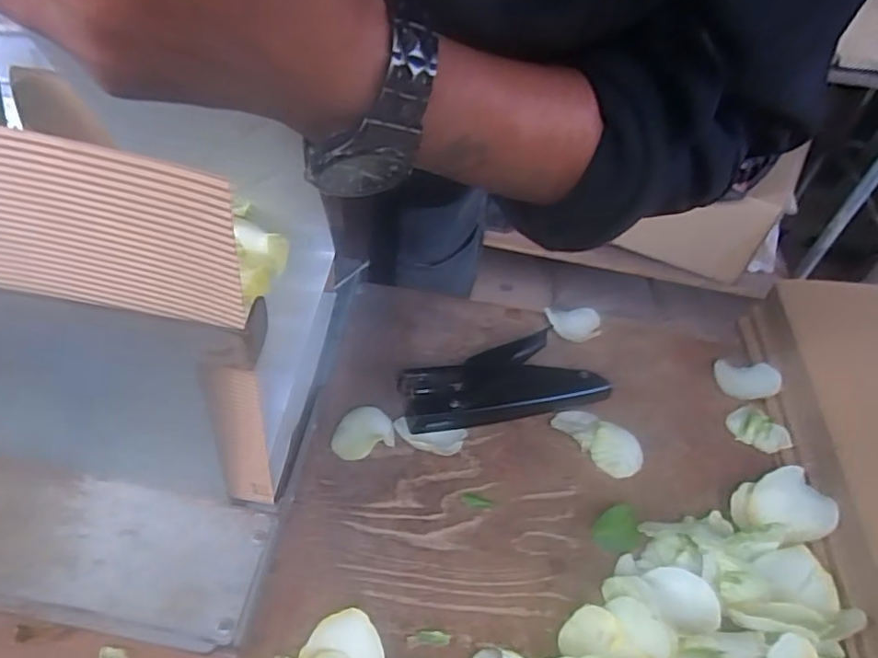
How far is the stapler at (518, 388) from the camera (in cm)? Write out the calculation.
Edge pixels: (408, 428), (605, 378)
Physical size ≈ 15.7 cm
Size in pixels = √((605 − 408)² + (428 − 378)²) = 203 px
Focal length ≈ 600 px
Depth = focal length × physical size / size in pixels = 600 × 15.7 / 203 = 46.4 cm
